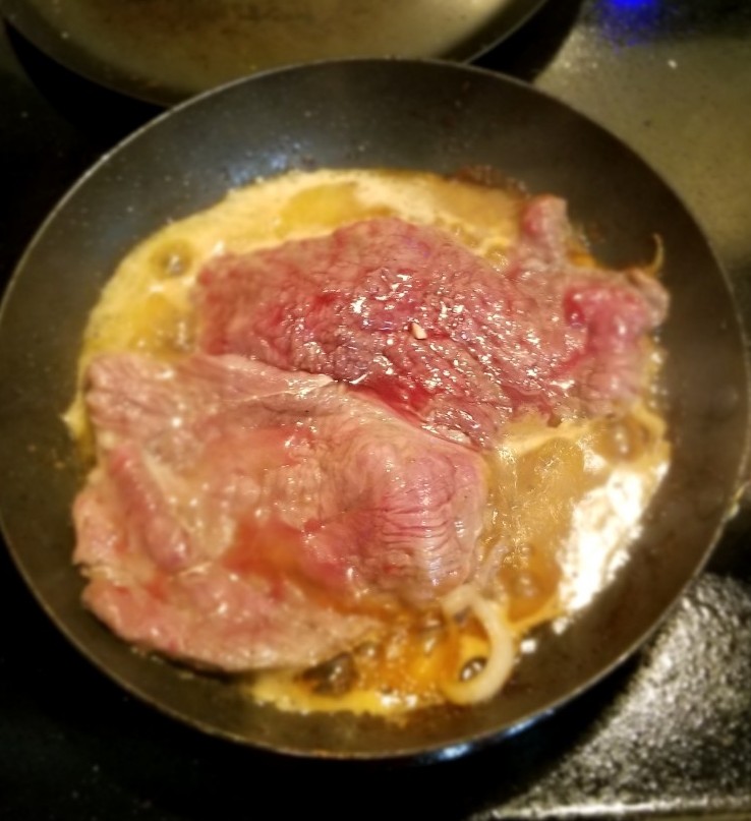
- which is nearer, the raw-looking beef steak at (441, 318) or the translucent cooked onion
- the raw-looking beef steak
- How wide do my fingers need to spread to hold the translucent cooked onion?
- 22mm
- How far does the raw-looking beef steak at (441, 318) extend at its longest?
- 142mm
